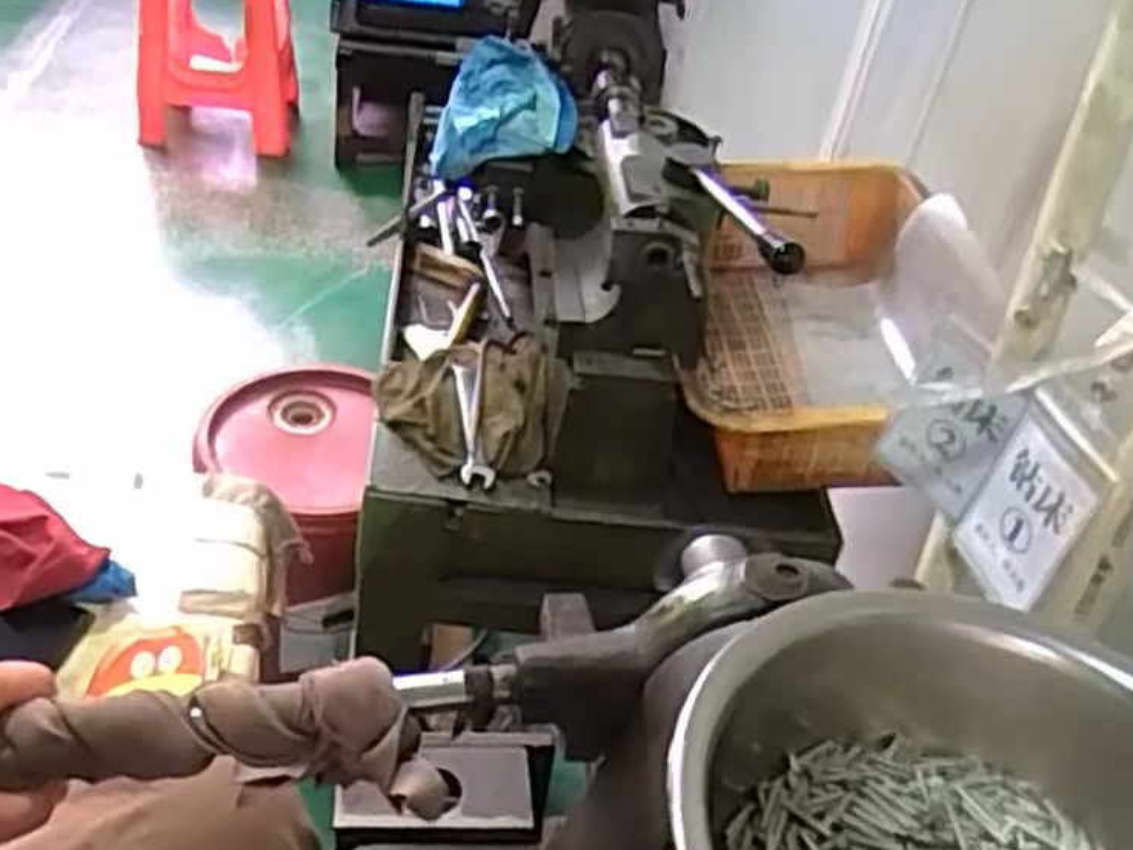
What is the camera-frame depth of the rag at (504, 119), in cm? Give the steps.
Edge pixels: (438, 121), (578, 121)
Actual span across the line of sight ≈ 11.7 cm
Apparent span = 578 − 438 = 140 px
Focal length ≈ 1120 px
Distance from the camera = focal length × actual span / apparent span = 1120 × 11.7 / 140 = 93.6 cm
